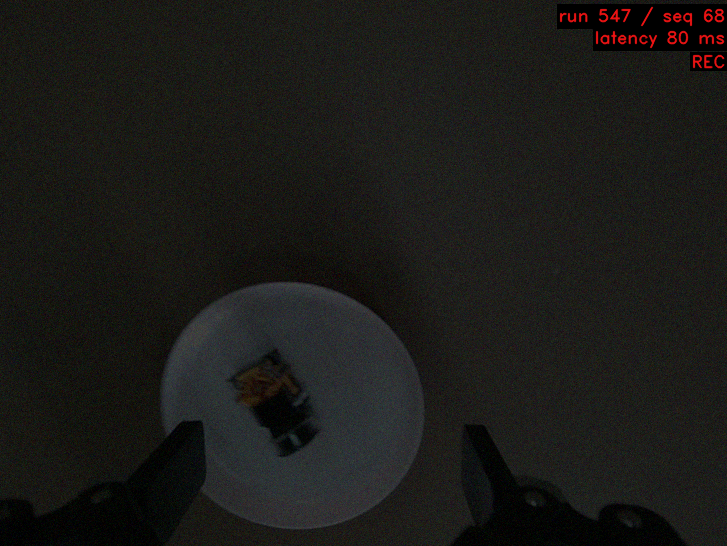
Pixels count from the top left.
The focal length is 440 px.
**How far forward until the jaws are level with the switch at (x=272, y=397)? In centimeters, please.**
Roughly 12.3 cm ahead of the tips.

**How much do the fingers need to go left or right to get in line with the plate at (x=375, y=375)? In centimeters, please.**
About 1.8 cm right, I think.

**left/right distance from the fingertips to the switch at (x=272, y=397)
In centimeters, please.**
Something like 5.0 cm left.

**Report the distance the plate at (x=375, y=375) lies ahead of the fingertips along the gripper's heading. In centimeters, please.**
14.1 cm.

